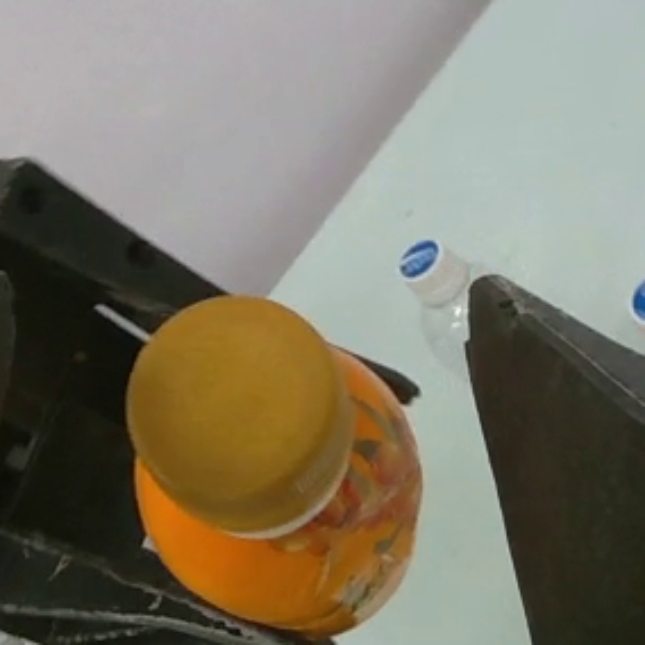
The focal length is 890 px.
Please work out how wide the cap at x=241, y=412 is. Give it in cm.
3.6
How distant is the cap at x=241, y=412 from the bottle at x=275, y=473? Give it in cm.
1.2
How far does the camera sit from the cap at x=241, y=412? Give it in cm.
14.9
